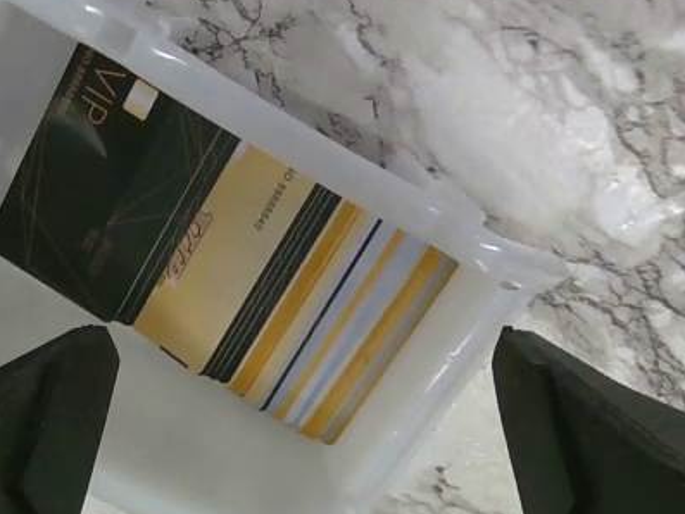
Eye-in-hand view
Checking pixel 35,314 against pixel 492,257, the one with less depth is pixel 492,257.
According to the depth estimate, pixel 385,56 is 23 centimeters from the camera.
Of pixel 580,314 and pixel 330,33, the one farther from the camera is pixel 580,314.
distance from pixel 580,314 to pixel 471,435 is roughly 7 centimeters
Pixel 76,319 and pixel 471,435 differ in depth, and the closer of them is pixel 76,319.
